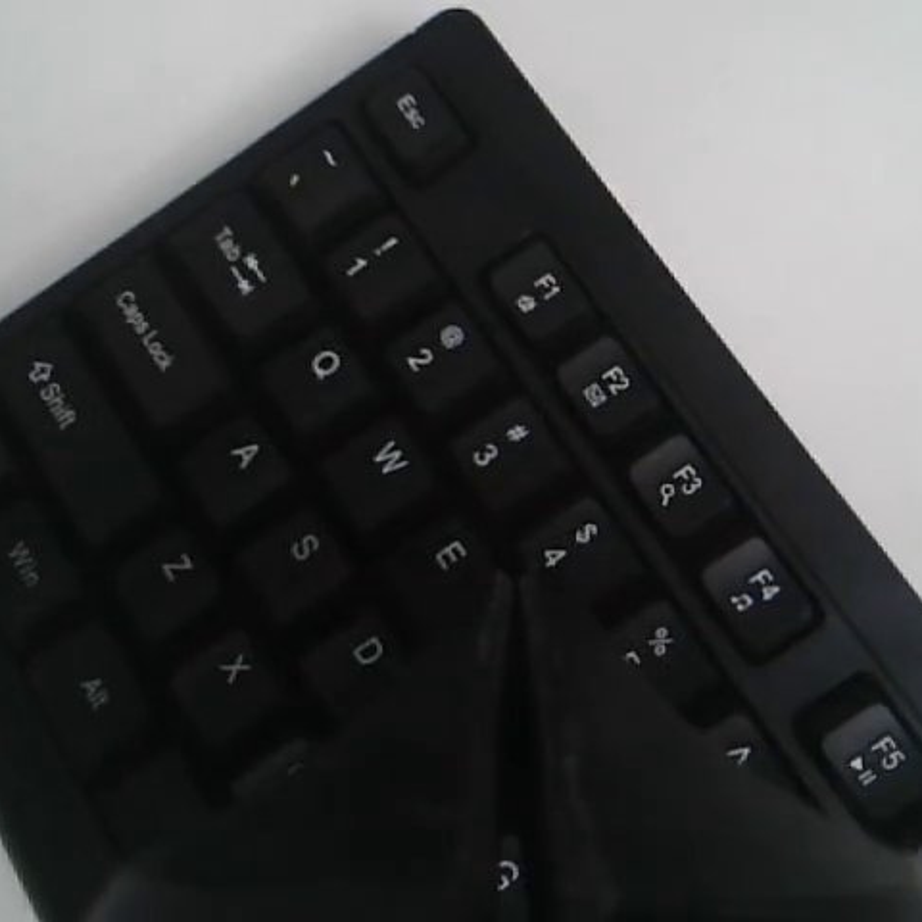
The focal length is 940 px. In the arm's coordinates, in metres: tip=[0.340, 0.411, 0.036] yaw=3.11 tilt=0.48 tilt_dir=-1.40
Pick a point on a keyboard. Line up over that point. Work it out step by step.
Keyboard: pixel (394, 365)
Going straight down, the gripper lands at: (526, 659)
Error right in the picture ≈ -0.022 m
Error up in the picture ≈ 0.046 m
Picture right, in the arm's axes = (cos(yaw), sin(yaw)) = (cos(3.11), sin(3.11)) = (-1.000, 0.032)
Picture up, in the arm's axes = (-sin(yaw), cos(yaw)) = (-0.032, -1.000)
Move = error right * picture right + error up * picture up = -0.022 * (-1.000, 0.032) + 0.046 * (-0.032, -1.000) = (0.021, -0.047) m
Goal = tip + move = (0.340, 0.411) + (0.021, -0.047) = (0.361, 0.364) m
Distance to move = sqrt(0.021^2 + (-0.047)^2) = 0.051 m
Lined up to begin with (within 0.02 m)? 0.051 >= 0.02, so no
